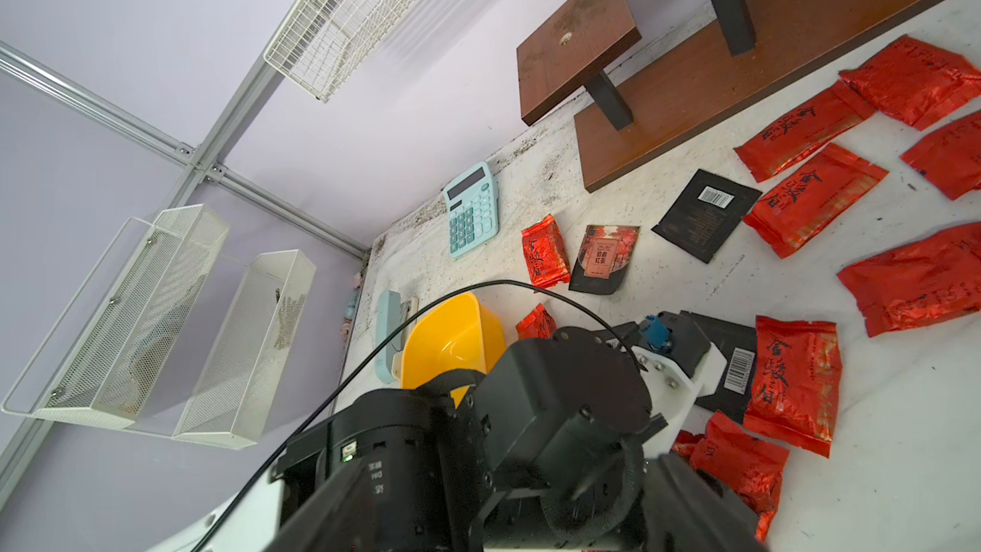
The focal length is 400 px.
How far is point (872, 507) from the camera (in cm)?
27.0
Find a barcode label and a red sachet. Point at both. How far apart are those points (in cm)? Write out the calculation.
Barcode label: at (740, 366), depth ≈ 35.4 cm
Red sachet: at (917, 79), depth ≈ 33.8 cm
Gap across the image ≈ 27.2 cm
Depth gap = 35.4 − 33.8 = 1.6 cm
Straight-line distance = √(gap across the image² + depth gap²) = √(27.2² + 1.6²) = 27.2 cm
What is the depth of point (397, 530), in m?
0.159
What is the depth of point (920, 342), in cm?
28.8
